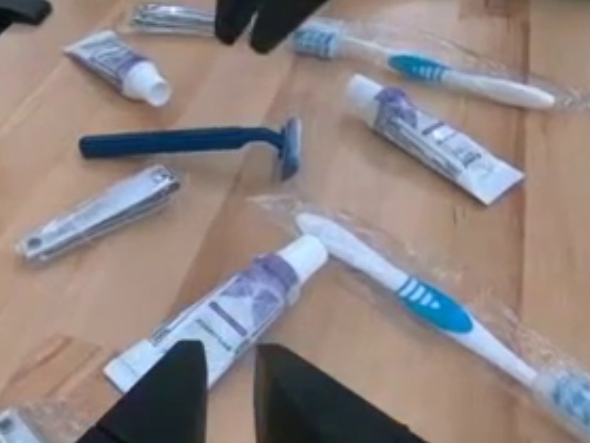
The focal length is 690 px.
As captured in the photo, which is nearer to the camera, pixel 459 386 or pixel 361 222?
pixel 459 386

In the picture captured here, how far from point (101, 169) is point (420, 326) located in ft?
0.576

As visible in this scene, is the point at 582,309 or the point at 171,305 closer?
the point at 171,305

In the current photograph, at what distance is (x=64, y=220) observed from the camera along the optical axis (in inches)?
12.05

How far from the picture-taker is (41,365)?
0.258 meters

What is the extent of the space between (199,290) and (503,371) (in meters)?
0.124

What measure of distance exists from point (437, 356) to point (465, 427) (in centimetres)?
3.1

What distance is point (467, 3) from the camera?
1.693 feet

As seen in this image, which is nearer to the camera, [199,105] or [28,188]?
[28,188]

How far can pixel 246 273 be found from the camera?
0.280 m

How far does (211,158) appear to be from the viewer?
1.190 feet

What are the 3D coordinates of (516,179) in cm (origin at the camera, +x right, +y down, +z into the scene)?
(10.7, -2.0, 36.5)

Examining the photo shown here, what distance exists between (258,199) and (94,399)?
0.134 meters

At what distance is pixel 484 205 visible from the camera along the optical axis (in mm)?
353

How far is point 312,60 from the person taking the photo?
44.3 cm

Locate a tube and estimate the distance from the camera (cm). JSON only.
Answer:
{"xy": [216, 314], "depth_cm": 26.8}

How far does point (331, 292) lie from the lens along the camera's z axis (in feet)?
0.990

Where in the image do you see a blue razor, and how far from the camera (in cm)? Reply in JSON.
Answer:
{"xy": [194, 141], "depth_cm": 35.7}

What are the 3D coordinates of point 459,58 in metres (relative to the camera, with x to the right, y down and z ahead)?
(0.099, -0.101, 0.457)
